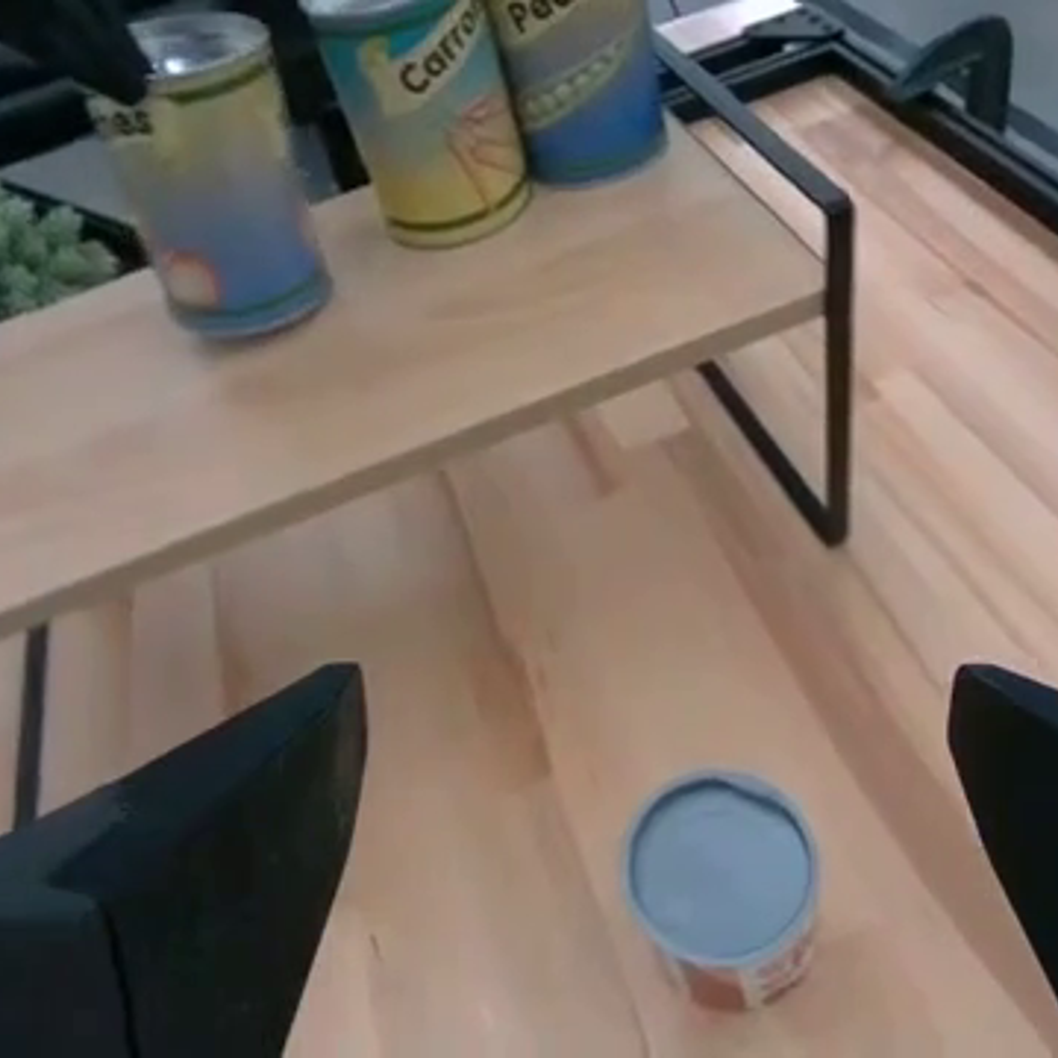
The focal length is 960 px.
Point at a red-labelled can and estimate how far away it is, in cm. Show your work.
Location: (724, 886)
Opposite edges: (627, 890), (815, 890)
Apparent size = 815 - 627 = 188 px
Real size ≈ 6.0 cm
Distance from the camera = focal length * real size / apparent size = 960 * 6.0 / 188 = 30.6 cm
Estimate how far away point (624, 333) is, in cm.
34.7
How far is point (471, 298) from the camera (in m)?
0.381
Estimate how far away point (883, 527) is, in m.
0.452
